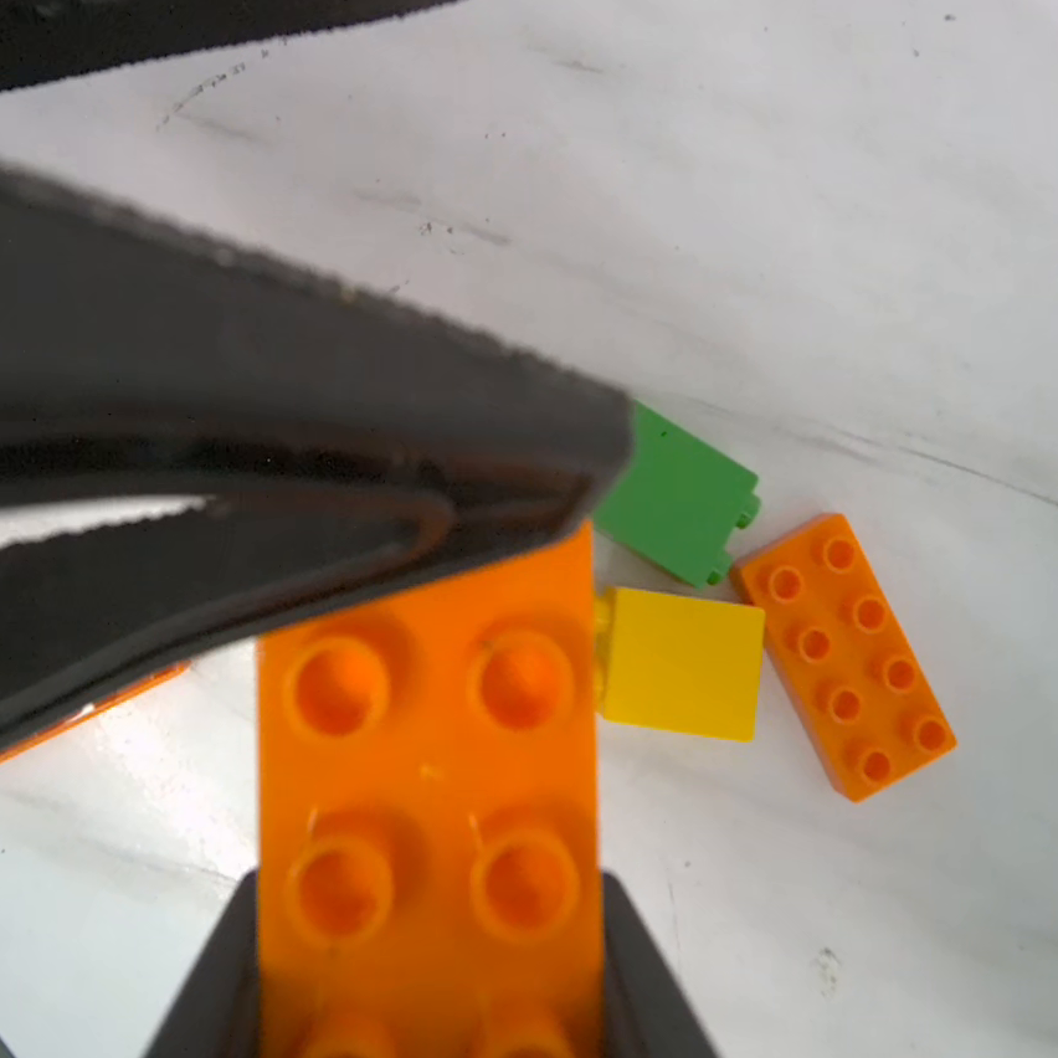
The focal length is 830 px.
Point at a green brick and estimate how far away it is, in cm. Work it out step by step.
Location: (677, 507)
Edge pixels: (644, 558), (708, 444)
Span in pixels = √((708 - 644)² + (558 - 444)²) = 131 px
Actual span ≈ 3.2 cm
Depth = focal length × actual span / span in pixels = 830 × 3.2 / 131 = 20.3 cm
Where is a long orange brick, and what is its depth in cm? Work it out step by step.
Location: (846, 656)
Edge pixels: (784, 686), (901, 629)
Span in pixels = √((901 - 784)² + (686 - 629)²) = 130 px
Actual span ≈ 3.4 cm
Depth = focal length × actual span / span in pixels = 830 × 3.4 / 130 = 21.7 cm
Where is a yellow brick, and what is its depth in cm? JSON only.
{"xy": [681, 662], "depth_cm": 21.1}
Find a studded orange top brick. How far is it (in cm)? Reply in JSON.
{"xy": [430, 779], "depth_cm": 7.7}
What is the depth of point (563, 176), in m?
0.234
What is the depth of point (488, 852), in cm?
7.4
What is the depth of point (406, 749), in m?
0.078
